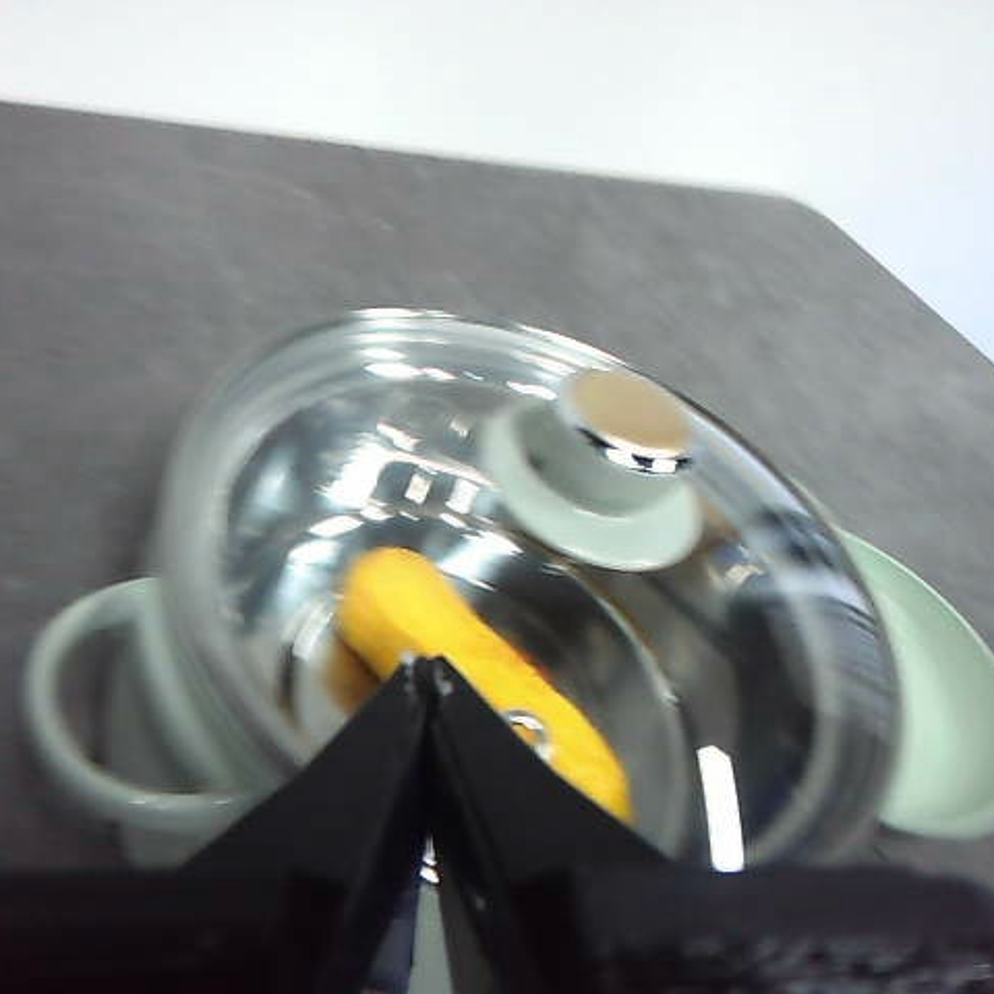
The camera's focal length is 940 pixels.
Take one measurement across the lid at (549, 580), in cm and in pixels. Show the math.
Physical size ~ 24.1 cm
Opposite edges: (167, 491), (889, 659)
Size in pixels = sqrt((889 - 167)**2 + (659 - 491)**2) = 741 px
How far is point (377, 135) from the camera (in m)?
0.800
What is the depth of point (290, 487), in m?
0.328
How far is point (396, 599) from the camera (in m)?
0.341
